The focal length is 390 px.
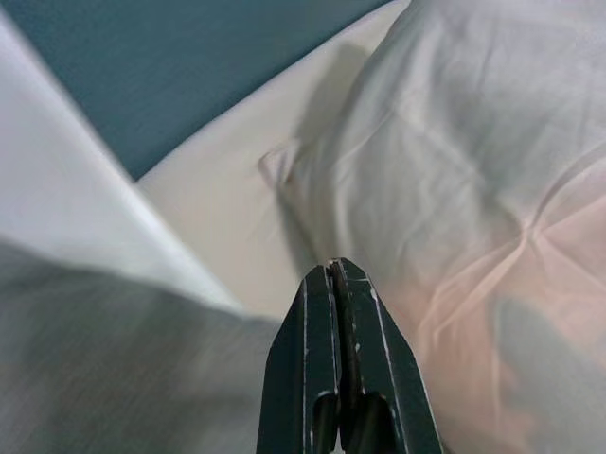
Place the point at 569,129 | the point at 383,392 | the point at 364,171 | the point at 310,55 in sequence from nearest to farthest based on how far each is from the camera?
the point at 383,392 → the point at 569,129 → the point at 364,171 → the point at 310,55

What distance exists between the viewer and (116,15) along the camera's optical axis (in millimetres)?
271

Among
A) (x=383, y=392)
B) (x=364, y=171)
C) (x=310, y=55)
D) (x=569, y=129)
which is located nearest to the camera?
(x=383, y=392)

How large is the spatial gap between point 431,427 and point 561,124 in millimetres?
247

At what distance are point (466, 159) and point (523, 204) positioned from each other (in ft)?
0.177

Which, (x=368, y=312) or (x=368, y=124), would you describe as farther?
(x=368, y=124)

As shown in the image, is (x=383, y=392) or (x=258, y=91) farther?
(x=258, y=91)

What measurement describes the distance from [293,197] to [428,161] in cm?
15.6

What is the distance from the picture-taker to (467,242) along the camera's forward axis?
0.260 meters

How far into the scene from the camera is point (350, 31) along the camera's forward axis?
21.00 inches

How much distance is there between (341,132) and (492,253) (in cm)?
19.4

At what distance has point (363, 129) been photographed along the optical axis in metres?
0.355

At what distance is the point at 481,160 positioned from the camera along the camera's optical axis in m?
0.268

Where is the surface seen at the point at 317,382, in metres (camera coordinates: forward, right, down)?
(0.067, 0.002, 0.027)

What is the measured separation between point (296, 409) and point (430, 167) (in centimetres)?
25.8

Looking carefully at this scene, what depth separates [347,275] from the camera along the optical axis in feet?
0.304

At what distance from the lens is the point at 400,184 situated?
303 millimetres

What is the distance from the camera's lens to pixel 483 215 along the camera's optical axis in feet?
0.844

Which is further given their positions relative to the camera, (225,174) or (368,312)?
(225,174)

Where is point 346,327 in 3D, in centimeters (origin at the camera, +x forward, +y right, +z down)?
(7.9, 0.8, 2.1)

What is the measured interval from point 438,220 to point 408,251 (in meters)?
0.031

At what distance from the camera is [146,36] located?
0.300 metres

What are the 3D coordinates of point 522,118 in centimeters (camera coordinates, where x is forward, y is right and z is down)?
(25.5, 14.4, -7.2)
